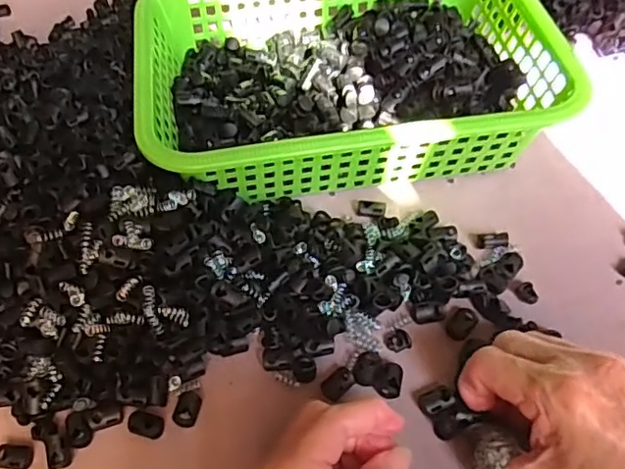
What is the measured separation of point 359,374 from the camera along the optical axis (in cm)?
34.8

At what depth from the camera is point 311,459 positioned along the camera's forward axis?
0.840 feet

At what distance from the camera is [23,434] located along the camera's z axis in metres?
0.327

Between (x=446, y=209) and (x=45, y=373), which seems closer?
(x=45, y=373)

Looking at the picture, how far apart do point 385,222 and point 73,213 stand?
0.214 metres

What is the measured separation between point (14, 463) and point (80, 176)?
7.58 inches

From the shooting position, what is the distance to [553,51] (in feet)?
1.412

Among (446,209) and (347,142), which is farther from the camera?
(446,209)

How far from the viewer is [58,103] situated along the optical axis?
0.441m

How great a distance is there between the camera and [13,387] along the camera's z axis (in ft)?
1.111

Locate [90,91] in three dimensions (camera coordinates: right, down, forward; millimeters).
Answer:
(-180, -116, 461)

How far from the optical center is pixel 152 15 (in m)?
0.465

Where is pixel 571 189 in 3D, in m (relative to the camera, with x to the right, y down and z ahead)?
(0.190, -0.032, 0.454)

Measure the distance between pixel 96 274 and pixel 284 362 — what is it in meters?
0.126

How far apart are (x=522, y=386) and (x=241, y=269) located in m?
0.176

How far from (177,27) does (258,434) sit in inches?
13.71

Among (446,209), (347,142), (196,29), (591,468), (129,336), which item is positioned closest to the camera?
(591,468)

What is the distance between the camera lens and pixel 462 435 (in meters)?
0.329

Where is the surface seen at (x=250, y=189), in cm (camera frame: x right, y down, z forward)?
(-4.5, -3.2, 41.6)

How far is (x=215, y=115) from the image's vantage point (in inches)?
16.48

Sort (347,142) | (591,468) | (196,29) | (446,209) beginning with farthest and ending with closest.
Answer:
(196,29) → (446,209) → (347,142) → (591,468)

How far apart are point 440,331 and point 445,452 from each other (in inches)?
3.01

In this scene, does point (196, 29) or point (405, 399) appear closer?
point (405, 399)
